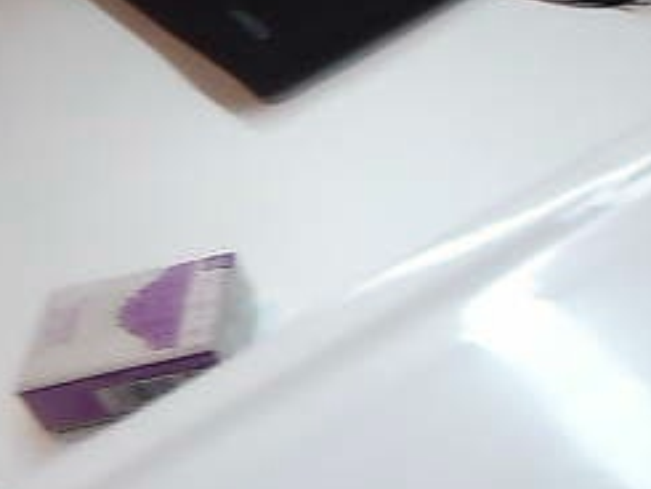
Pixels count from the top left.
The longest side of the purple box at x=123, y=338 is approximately 0.08 m.
